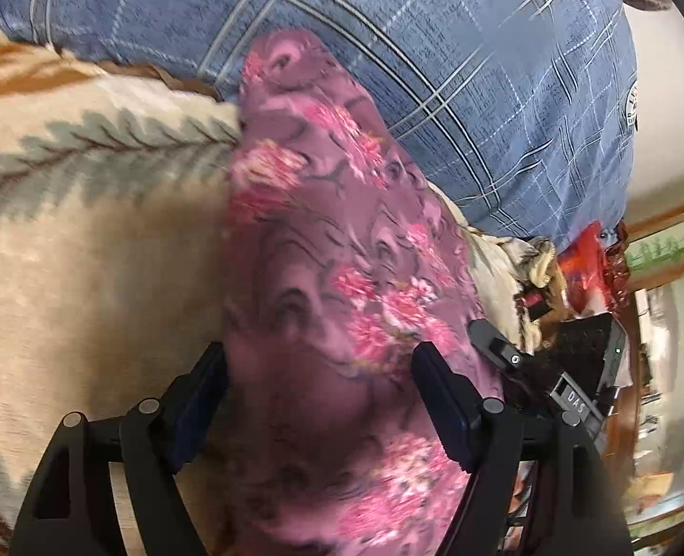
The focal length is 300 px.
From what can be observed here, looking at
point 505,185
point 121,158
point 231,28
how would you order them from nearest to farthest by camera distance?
1. point 121,158
2. point 231,28
3. point 505,185

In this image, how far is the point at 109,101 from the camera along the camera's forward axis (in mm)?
86

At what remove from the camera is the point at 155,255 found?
96mm

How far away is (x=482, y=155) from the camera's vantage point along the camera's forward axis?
0.30 metres

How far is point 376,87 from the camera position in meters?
0.21

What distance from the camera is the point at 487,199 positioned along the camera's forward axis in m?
0.38

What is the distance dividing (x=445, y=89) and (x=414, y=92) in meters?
0.03

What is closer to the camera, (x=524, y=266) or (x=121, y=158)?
(x=121, y=158)

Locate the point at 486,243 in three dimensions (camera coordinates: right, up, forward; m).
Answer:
(0.235, 0.054, 0.434)

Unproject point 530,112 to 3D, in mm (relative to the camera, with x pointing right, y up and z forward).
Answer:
(226, 190, 252)

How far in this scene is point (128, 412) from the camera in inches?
2.39

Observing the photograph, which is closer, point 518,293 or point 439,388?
point 439,388

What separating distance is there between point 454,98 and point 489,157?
0.11 m

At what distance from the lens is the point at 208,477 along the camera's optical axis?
3.26 inches

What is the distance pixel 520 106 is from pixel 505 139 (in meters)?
0.05

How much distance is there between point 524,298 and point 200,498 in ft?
1.78

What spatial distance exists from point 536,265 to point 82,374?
577mm

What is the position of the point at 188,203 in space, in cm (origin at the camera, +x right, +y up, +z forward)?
(-6.6, 3.2, 11.2)

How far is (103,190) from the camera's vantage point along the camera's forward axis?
0.271ft

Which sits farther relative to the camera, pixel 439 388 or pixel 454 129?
pixel 454 129

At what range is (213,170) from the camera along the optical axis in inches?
4.86

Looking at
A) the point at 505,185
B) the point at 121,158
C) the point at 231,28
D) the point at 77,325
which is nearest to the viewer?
the point at 77,325

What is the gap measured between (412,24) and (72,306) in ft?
0.89
